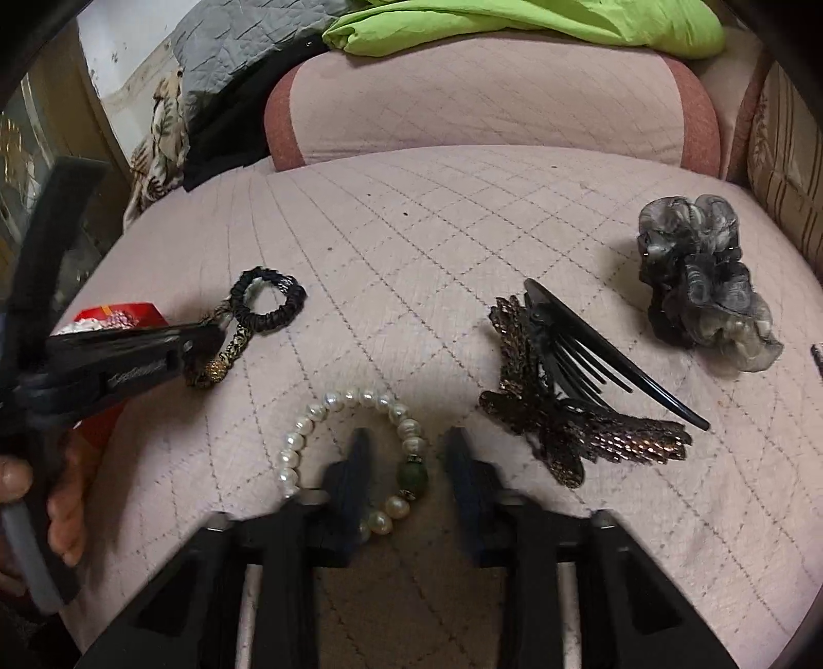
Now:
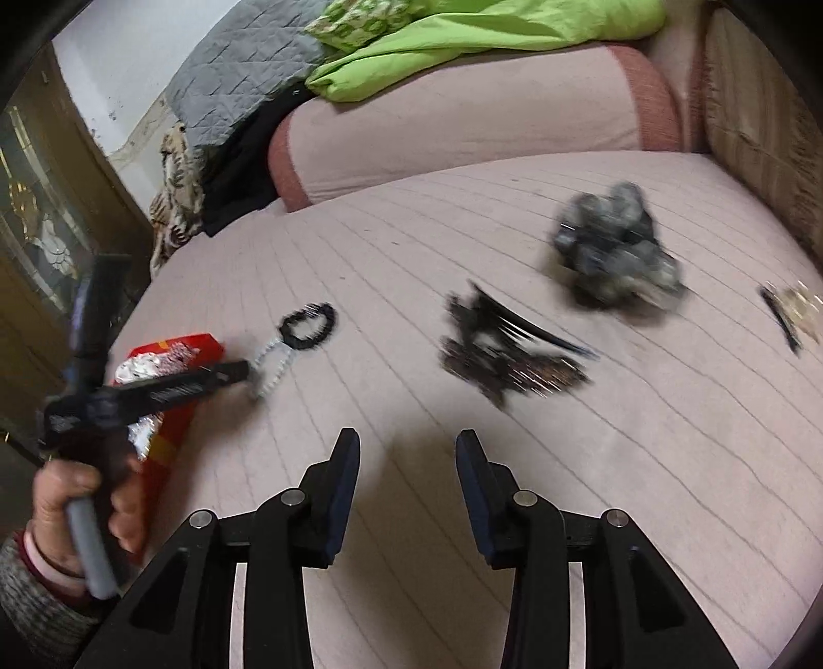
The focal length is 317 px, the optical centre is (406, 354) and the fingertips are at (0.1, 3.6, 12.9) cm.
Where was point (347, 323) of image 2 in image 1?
[323, 304]
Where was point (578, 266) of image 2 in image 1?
[682, 290]
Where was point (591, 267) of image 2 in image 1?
[697, 295]
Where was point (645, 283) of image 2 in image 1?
[748, 330]
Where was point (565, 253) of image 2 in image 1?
[651, 267]
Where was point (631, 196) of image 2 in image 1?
[722, 215]
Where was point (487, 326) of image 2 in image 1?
[548, 348]
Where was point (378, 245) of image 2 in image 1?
[383, 215]
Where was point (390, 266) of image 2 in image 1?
[396, 241]
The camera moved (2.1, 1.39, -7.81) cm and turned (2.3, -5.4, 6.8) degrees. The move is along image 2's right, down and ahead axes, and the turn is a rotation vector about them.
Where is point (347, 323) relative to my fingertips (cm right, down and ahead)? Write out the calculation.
Same point in image 1: (323, 304)
Lens distortion: small
With the camera's turn undone = (323, 304) rotated by (-2.3, 5.4, -6.8) degrees = (350, 326)
Disparity in x = 350 - 347 = 3 px, too small to triangulate
Depth by eye ≈ 26.5 cm
Right of the camera = (x - centre x) · depth / focal length = (347 - 406) · 26.5 / 317 = -4.9 cm
Down from the camera = (y - centre y) · depth / focal length = (323 - 354) · 26.5 / 317 = -2.6 cm
From the fingertips = (right, down, depth) - fingertips = (-4.9, -2.6, 26.5) - (0.1, 3.6, 12.9) = (-5.0, -6.2, 13.6) cm
Between the fingers? no
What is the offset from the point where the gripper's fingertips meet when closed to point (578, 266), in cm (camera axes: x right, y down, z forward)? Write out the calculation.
Same point in image 1: (682, 290)
Lens distortion: too large to triangulate
Depth by eye ≈ 16.2 cm
Right of the camera ≈ 10.2 cm
Down from the camera ≈ -5.2 cm
From the fingertips = (right, down, depth) - fingertips = (10.2, -5.2, 16.2) - (0.1, 3.6, 12.9) = (10.1, -8.8, 3.3) cm
Between the fingers? no
